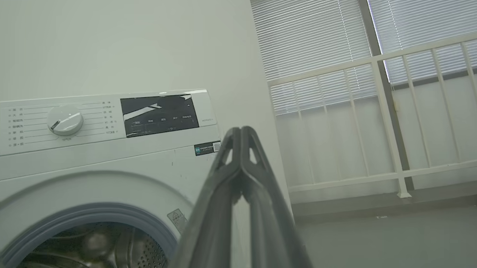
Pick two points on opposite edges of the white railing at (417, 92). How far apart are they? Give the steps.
True size ≈ 79.7 cm
Edge pixels: (407, 48), (436, 172)
Size in pixels = √((436 − 407)² + (172 − 48)²) = 127 px
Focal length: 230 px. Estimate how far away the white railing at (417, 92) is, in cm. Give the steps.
Distance from the camera = focal length × true size ÷ size in pixels = 230 × 79.7 ÷ 127 = 144.3 cm
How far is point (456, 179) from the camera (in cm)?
141.8
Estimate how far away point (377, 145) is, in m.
1.529
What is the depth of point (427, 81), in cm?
142.5
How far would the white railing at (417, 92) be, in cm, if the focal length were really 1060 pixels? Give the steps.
Distance from the camera = focal length × true size ÷ size in pixels = 1060 × 79.7 ÷ 127 = 665.2 cm
